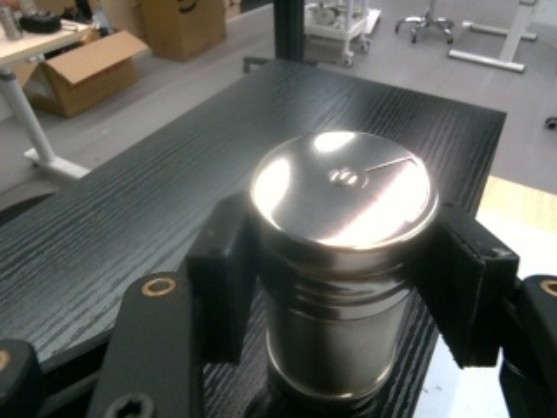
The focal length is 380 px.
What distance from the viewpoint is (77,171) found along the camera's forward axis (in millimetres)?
1602

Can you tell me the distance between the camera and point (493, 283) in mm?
68

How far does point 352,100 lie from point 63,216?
0.20 m

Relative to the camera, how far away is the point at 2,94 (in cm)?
143.2

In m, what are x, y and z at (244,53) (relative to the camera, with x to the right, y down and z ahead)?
(-0.235, -1.091, 2.659)

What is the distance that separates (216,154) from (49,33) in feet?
3.87

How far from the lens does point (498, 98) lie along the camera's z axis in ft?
6.94

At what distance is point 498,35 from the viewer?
286.6cm

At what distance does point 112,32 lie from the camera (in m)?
2.10

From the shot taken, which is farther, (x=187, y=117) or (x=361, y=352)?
(x=187, y=117)

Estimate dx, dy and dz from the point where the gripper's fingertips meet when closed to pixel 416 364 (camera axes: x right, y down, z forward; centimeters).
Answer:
(3.5, 4.8, 2.0)

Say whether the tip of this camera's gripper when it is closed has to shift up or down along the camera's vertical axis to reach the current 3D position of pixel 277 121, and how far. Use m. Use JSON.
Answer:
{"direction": "up", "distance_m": 0.067}

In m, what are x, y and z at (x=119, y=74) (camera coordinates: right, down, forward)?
(-0.894, -0.761, 2.167)

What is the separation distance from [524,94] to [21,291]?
262.6 cm

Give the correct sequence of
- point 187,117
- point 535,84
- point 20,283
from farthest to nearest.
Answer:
point 535,84
point 187,117
point 20,283

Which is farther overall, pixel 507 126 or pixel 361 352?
pixel 507 126

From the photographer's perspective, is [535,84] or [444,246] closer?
[444,246]

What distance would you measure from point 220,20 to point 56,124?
135.6 cm

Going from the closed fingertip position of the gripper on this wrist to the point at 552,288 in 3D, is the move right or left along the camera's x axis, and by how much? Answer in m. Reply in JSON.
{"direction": "right", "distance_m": 0.034}

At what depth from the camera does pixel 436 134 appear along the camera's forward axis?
9.49 inches

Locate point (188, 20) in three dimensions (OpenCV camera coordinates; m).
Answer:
(-0.569, -1.205, 2.432)

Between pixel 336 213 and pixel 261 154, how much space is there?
0.17 metres

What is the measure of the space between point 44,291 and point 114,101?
87.86 inches

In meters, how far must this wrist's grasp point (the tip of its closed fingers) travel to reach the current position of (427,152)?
0.14

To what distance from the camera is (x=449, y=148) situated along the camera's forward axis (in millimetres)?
230

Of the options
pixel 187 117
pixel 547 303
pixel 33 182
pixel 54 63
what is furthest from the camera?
pixel 54 63

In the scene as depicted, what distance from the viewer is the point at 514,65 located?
2347 millimetres
